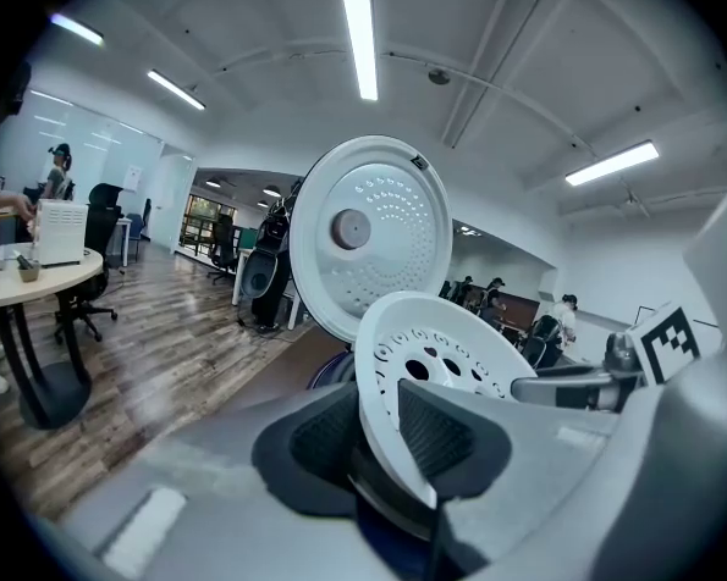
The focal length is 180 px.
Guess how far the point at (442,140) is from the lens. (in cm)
Around 229.9 centimetres
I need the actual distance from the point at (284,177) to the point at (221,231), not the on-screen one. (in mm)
Around 1537 millimetres
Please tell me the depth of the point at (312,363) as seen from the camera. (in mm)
Around 495 millimetres
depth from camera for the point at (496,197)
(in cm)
Around 239.9 centimetres
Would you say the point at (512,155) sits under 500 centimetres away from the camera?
Yes
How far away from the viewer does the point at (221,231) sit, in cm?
Around 245.2 centimetres
